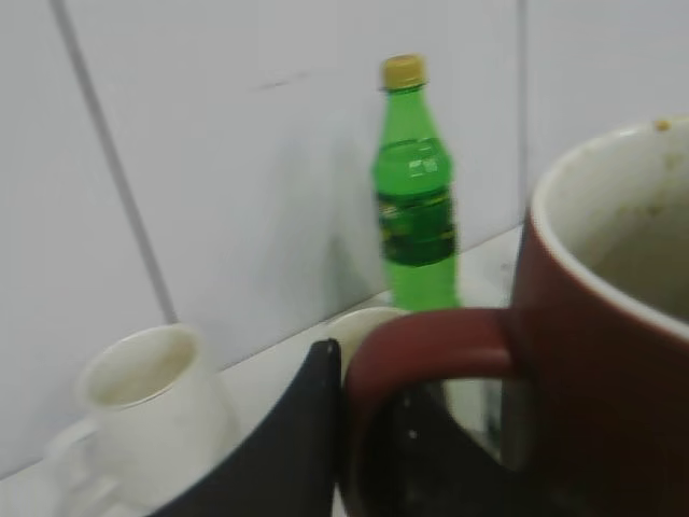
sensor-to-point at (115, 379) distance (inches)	15
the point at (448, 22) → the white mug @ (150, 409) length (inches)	16
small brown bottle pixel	no small brown bottle in this image
